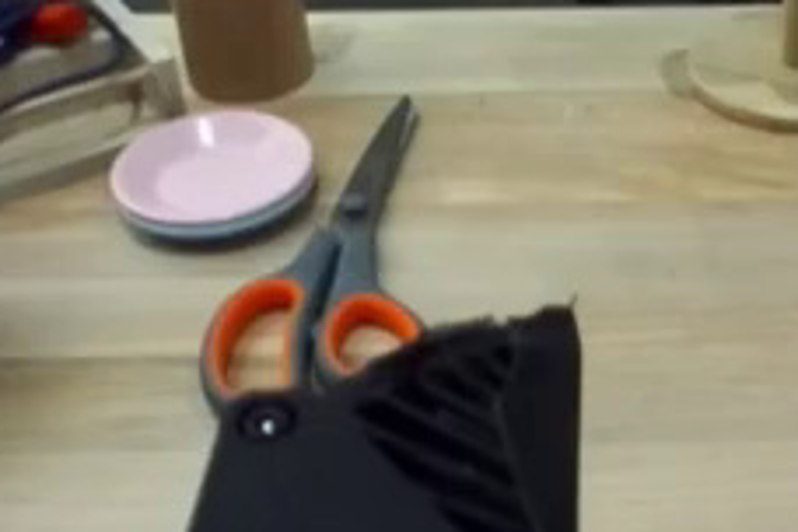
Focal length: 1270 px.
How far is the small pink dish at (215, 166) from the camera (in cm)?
49.5
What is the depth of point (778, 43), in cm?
61.3
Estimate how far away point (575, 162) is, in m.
0.55
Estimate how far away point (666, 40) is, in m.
0.64
